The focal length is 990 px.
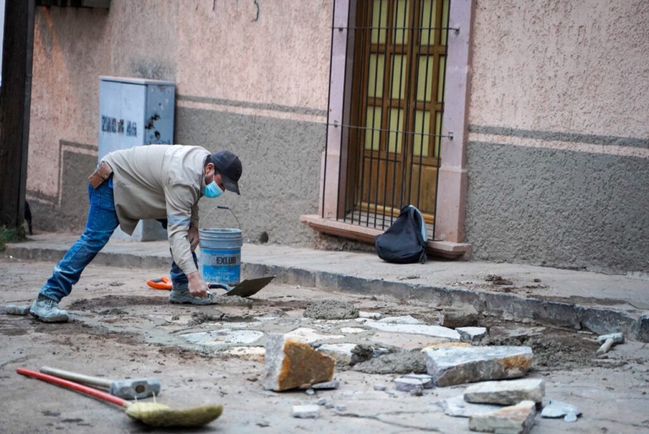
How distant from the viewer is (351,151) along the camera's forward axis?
9961 millimetres

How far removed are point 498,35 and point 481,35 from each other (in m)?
0.18

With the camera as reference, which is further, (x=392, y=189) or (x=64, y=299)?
(x=392, y=189)

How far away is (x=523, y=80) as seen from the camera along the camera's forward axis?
8.35 m

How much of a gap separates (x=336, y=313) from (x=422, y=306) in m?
1.00

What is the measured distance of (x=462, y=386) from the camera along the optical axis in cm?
507

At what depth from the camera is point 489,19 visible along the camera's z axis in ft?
28.0

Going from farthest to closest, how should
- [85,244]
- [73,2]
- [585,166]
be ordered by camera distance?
[73,2] > [585,166] > [85,244]

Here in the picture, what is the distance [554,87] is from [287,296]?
278 centimetres

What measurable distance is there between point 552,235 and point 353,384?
11.9ft

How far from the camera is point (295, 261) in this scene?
9109 millimetres

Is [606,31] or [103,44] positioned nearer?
[606,31]

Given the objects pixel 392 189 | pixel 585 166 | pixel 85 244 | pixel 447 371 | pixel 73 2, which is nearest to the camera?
pixel 447 371

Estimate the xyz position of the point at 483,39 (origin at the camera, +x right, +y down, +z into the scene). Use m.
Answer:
(1.38, -1.53, 8.59)

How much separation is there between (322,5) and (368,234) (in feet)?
7.85

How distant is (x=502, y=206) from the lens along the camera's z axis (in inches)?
338

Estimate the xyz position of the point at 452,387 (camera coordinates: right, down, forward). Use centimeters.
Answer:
(66, 87, 507)

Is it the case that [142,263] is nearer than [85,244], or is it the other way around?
[85,244]

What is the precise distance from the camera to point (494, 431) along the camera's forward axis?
4340 mm

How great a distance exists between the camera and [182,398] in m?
4.84

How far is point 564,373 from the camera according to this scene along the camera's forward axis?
5.41 meters

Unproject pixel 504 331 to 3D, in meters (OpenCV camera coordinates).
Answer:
(1.20, 0.76, 6.64)

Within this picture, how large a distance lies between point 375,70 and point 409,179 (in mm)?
1182
